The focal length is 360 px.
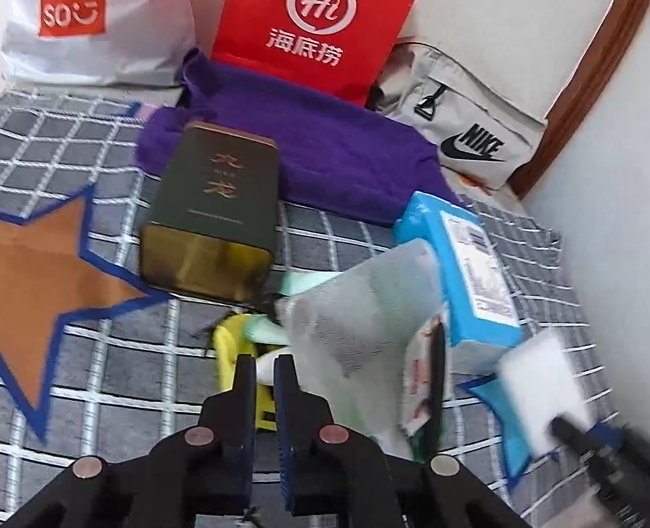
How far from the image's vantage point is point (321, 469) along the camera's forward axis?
0.234 feet

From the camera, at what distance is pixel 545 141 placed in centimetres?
69.4

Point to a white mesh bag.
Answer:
(361, 311)

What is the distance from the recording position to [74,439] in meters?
0.137

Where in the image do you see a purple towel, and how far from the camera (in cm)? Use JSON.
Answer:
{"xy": [327, 155], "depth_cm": 40.4}

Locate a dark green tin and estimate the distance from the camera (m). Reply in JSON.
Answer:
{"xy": [216, 201], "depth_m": 0.203}

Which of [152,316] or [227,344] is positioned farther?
[152,316]

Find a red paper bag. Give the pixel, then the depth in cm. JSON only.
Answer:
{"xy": [315, 3], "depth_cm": 35.7}

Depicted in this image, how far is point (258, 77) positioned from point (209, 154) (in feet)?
0.826

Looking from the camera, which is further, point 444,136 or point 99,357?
point 444,136

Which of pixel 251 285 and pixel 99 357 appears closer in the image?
pixel 99 357

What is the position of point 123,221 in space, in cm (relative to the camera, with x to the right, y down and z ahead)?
(-14.7, -3.2, 23.5)

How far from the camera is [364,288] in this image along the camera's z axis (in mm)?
165

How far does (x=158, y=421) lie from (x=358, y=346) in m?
0.114

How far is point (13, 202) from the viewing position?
0.644 feet

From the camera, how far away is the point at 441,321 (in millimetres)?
176

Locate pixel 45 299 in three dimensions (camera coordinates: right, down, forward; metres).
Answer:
(-0.171, 0.022, 0.172)

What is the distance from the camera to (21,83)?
0.903ft

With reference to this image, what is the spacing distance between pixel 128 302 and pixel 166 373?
0.054 metres

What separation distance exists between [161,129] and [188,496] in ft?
0.915

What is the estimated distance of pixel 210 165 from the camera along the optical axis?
22.3cm
